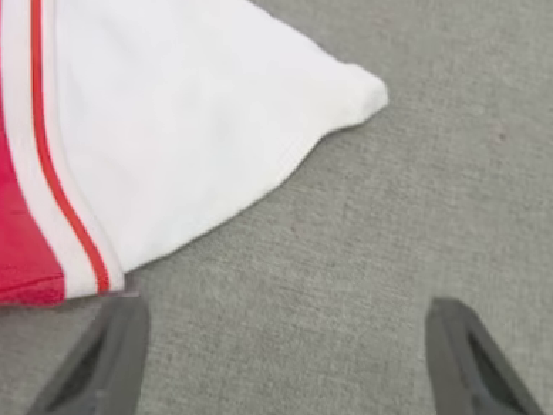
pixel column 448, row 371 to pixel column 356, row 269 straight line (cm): 13
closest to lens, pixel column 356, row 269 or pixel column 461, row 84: pixel column 356, row 269
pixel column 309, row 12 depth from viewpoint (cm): 29
